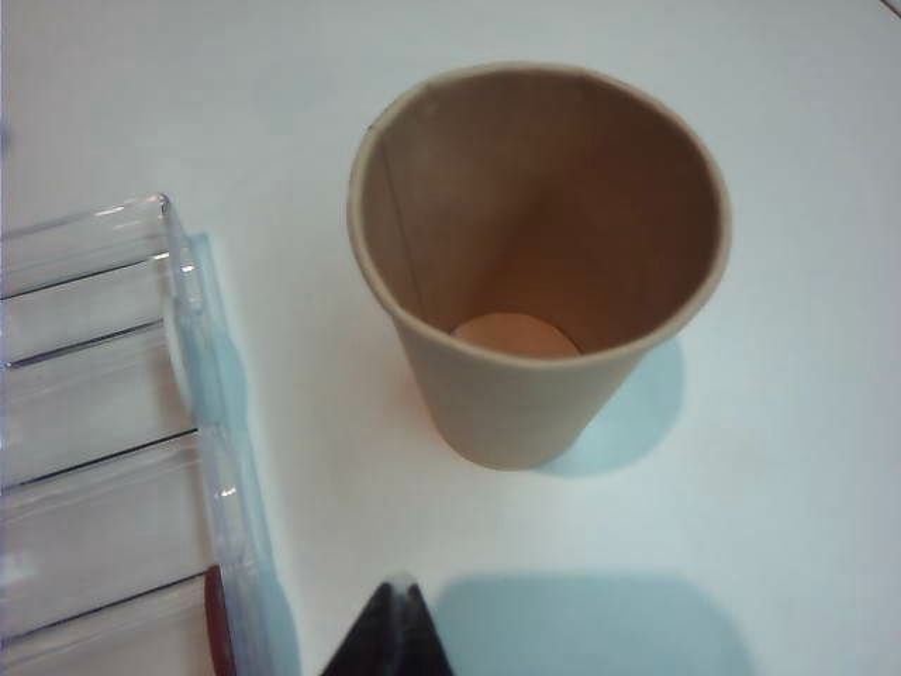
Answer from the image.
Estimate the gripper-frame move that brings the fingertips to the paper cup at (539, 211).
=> Right: 2.9cm; up: 2.1cm; forward: 10.2cm
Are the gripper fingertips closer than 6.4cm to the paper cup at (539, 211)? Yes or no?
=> No
